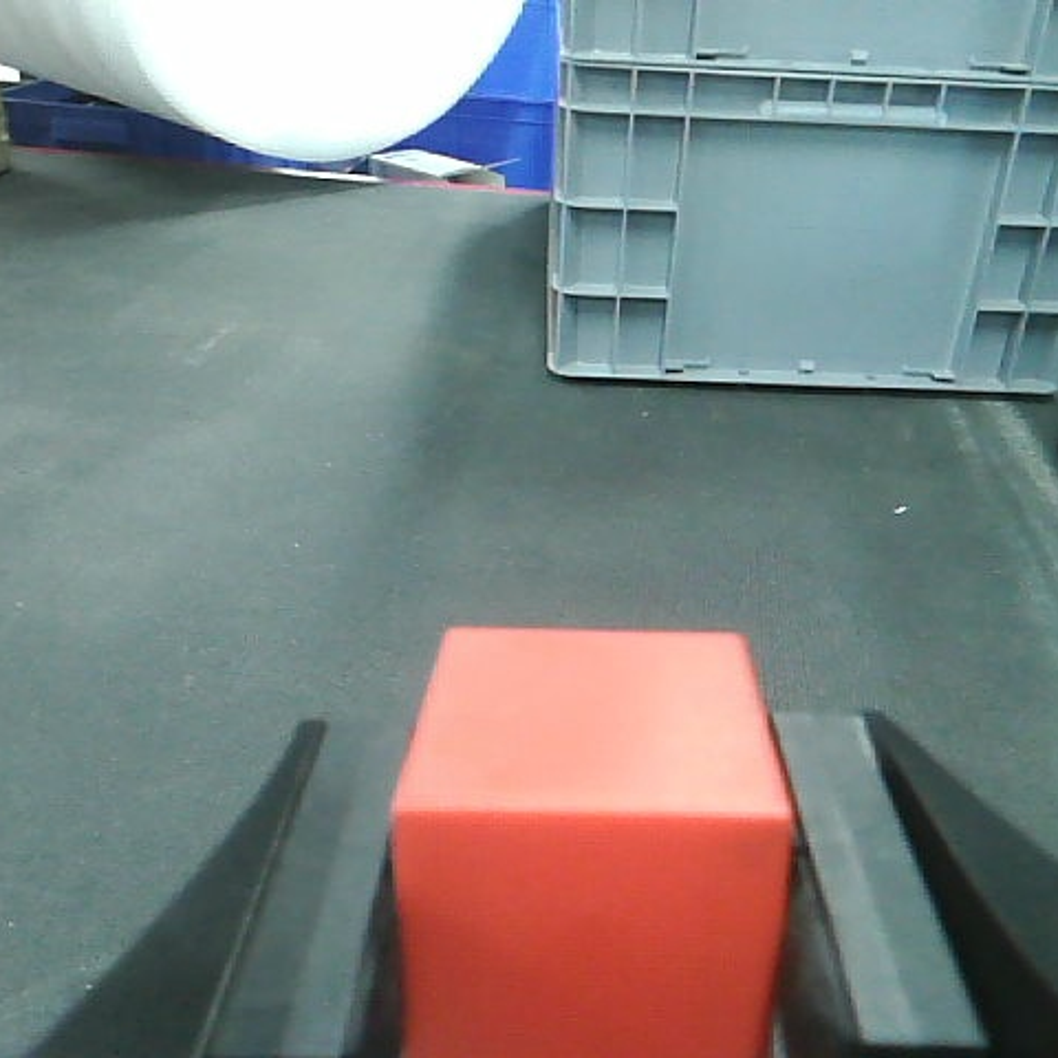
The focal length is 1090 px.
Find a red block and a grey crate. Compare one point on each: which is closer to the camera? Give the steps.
Red block: at (594, 821), depth ≈ 8.9 cm
Grey crate: at (785, 230), depth ≈ 78.1 cm
Comparison: 8.9 < 78.1
Closer to the camera: red block
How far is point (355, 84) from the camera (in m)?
1.217
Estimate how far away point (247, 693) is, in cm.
49.5
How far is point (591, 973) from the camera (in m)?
0.095
